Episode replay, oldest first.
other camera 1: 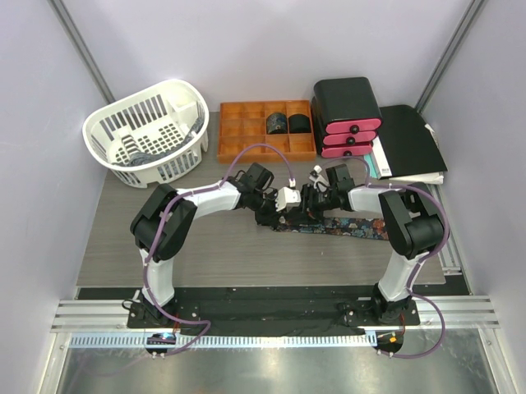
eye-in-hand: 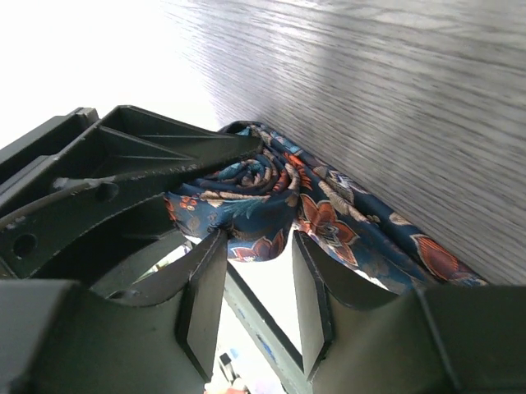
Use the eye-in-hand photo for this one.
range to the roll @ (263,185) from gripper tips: 2.4 centimeters
